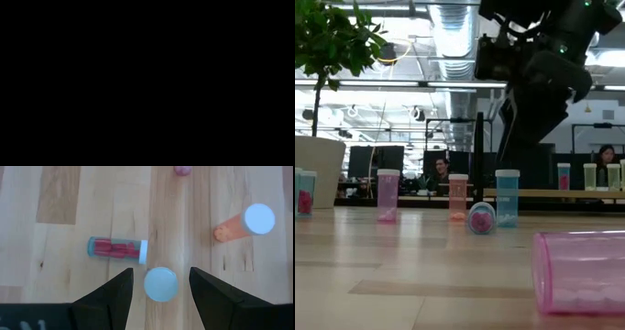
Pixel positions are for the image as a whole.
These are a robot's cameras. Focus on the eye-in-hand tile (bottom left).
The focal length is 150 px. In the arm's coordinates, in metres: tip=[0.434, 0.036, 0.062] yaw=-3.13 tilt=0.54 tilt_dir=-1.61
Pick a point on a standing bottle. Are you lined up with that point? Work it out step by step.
Standing bottle: pixel (160, 284)
Where the gripper would land: (161, 273)
Gap right in the picture ≈ -0.001 m
Gap up in the picture ≈ -0.008 m
Picture right, in the arm's axes = (cos(yaw), sin(yaw)) = (cos(-3.13), sin(-3.13)) = (-1.000, -0.012)
Picture up, in the arm's axes = (-sin(yaw), cos(yaw)) = (0.012, -1.000)
Move = gap right × picture right + gap up × picture up = -0.001 × (-1.000, -0.012) + (-0.008) × (0.012, -1.000) = (0.001, 0.008) m
New position = tip + move = (0.434, 0.036) + (0.001, 0.008) = (0.435, 0.044) m
Length of the move = √(0.001² + 0.008²) = 0.008 m
Lined up (within 0.02 m)? 0.008 < 0.02, so yes
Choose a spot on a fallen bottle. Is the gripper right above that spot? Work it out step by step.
Fallen bottle: pixel (117, 249)
Where the gripper would land: (161, 273)
Gap right in the picture ≈ -0.042 m
Gap up in the picture ≈ 0.027 m
Picture right, in the arm's axes = (cos(yaw), sin(yaw)) = (cos(-3.13), sin(-3.13)) = (-1.000, -0.012)
Picture up, in the arm's axes = (-sin(yaw), cos(yaw)) = (0.012, -1.000)
Move = gap right × picture right + gap up × picture up = -0.042 × (-1.000, -0.012) + 0.027 × (0.012, -1.000) = (0.042, -0.026) m
New position = tip + move = (0.434, 0.036) + (0.042, -0.026) = (0.476, 0.010) m
Length of the move = √(0.042² + (-0.026)²) = 0.049 m
Lined up (within 0.02 m)? 0.049 ≥ 0.02, so no
